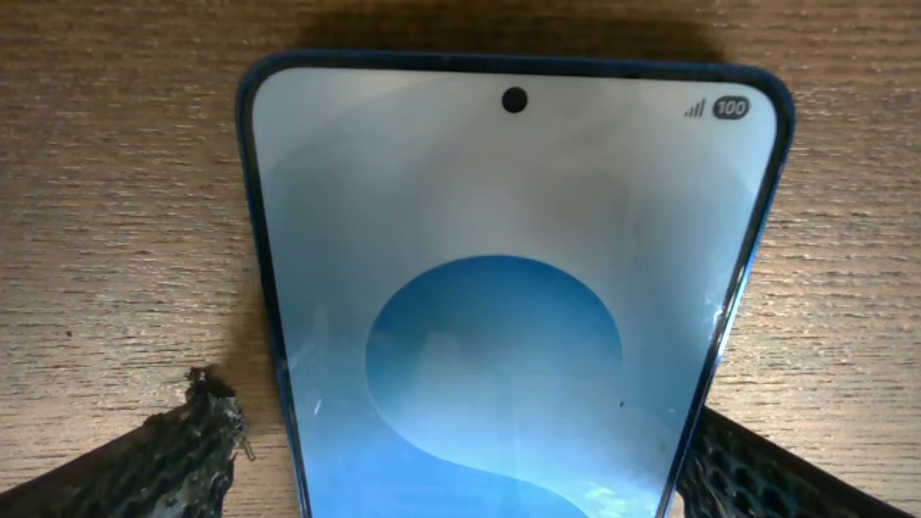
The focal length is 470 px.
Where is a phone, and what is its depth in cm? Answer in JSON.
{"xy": [510, 203], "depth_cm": 7.0}
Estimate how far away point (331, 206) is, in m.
0.070
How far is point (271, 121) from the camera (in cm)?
6.4
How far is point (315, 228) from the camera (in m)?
0.071
